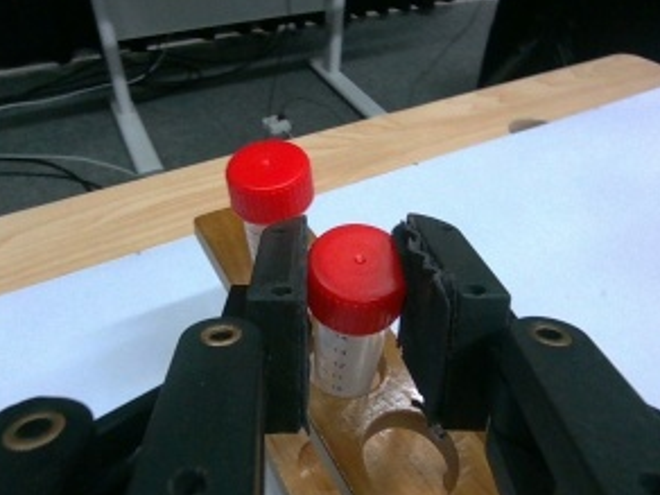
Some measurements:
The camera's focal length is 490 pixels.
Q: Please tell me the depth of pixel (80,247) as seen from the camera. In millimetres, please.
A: 304
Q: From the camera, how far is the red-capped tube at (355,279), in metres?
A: 0.090
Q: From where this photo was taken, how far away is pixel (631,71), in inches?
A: 21.5
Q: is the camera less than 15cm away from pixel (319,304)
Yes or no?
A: yes
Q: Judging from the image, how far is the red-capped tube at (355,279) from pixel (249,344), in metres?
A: 0.029
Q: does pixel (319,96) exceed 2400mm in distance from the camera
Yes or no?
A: no
